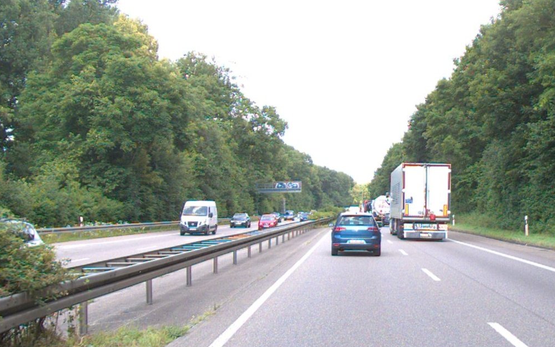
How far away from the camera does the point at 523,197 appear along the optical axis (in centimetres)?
5545

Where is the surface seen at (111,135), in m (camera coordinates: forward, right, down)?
(69.94, -12.58, -2.70)

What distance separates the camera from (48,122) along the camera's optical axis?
76.4 m

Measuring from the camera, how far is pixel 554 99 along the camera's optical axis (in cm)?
4526

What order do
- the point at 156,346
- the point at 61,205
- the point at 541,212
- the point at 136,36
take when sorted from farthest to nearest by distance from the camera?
the point at 136,36, the point at 61,205, the point at 541,212, the point at 156,346

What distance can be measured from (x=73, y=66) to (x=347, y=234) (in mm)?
52030

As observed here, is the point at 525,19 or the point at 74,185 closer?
the point at 525,19

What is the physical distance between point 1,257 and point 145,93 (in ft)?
207

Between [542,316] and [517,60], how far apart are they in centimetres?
4502

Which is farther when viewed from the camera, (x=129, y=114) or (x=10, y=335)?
(x=129, y=114)

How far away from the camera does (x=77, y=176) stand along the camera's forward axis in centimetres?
6991

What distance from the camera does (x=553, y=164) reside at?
48953 mm

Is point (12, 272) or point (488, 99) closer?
point (12, 272)

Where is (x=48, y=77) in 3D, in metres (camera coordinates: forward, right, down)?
(78.10, -19.18, -7.69)

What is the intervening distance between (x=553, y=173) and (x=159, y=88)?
113ft

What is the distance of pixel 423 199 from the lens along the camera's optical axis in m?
46.2

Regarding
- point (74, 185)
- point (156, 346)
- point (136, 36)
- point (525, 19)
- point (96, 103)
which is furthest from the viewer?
point (136, 36)

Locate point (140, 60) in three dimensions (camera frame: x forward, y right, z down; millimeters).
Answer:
(73379, -10848, -8571)

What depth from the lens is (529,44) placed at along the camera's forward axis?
55471 millimetres

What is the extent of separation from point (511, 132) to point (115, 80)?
3134 centimetres

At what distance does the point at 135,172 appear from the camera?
7444cm

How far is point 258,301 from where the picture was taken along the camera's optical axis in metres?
14.9

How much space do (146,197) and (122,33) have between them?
13.9 m
